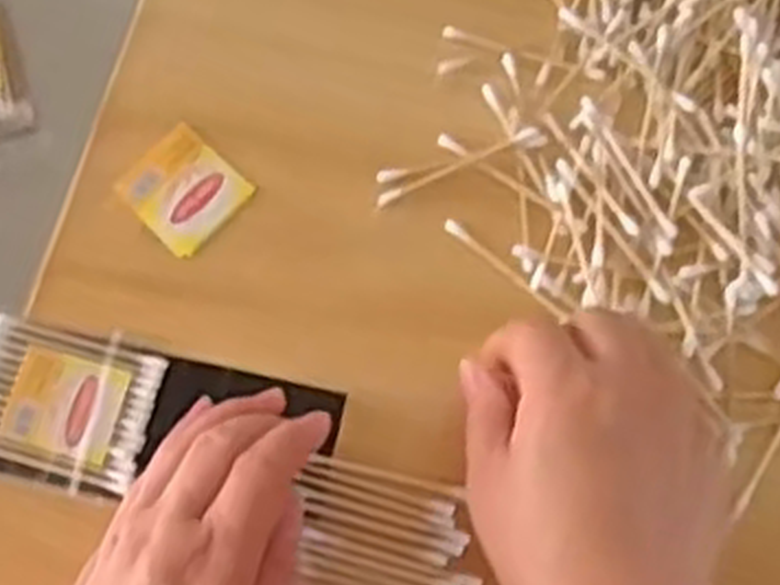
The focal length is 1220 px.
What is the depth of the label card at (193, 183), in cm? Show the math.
Opposite edges: (145, 229), (220, 154)
Actual size ≈ 4.4 cm
Size in the image = √((220 - 145)² + (229 - 154)²) = 106 px
Depth = focal length · actual size / size in the image = 1220 · 4.4 / 106 = 50.6 cm
